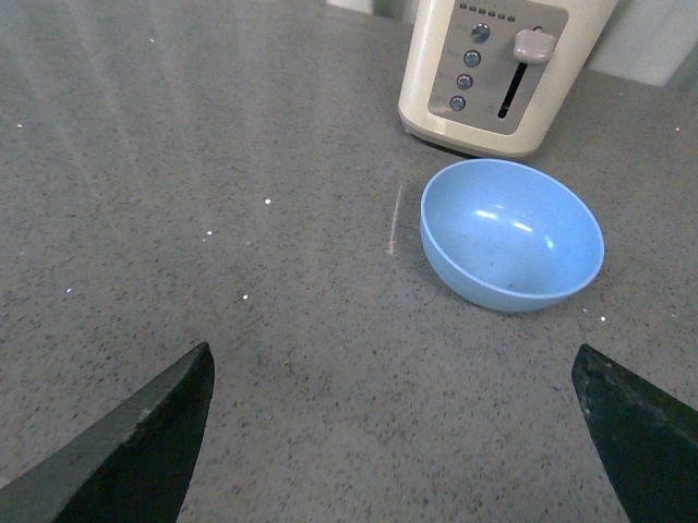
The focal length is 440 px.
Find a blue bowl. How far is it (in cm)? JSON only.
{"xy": [513, 240], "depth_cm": 36.3}
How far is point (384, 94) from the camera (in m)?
0.512
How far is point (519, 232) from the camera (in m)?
0.365
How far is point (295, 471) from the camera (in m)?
0.244
